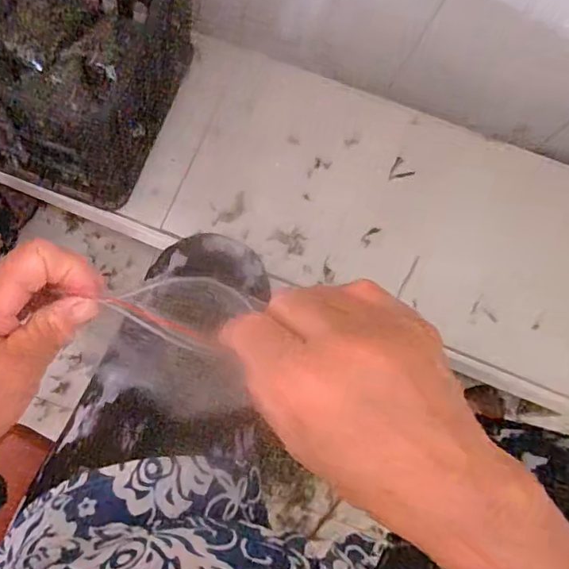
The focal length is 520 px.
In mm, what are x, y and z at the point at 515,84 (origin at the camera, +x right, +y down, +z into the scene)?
(352, -322, 983)

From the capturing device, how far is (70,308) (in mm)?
251

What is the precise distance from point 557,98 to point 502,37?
0.421 feet

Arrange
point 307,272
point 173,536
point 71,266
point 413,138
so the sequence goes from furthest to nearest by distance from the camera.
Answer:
point 413,138 → point 307,272 → point 173,536 → point 71,266

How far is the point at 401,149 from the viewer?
926 mm

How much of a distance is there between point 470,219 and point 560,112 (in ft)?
0.762

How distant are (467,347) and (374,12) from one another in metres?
0.566

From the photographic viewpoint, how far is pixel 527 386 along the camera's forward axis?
0.861m

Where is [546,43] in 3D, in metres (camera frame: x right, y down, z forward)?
(0.374, -0.363, 0.932)

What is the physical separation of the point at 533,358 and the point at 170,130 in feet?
2.156

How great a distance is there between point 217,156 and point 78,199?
24.0 cm

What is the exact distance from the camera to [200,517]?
37.3 cm

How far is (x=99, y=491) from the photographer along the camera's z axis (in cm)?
35.7

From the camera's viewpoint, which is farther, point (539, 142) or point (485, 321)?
point (539, 142)

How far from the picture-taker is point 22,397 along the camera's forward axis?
0.754ft

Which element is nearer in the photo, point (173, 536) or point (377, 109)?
point (173, 536)

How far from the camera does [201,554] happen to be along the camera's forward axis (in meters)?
0.321

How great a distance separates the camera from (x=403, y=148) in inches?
36.55

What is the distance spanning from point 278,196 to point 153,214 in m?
0.201

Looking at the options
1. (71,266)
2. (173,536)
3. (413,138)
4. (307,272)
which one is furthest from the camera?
(413,138)

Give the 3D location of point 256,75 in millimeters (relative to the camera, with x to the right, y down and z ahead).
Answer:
(-61, -362, 945)

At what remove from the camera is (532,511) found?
0.232 m

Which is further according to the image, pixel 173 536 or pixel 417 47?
pixel 417 47
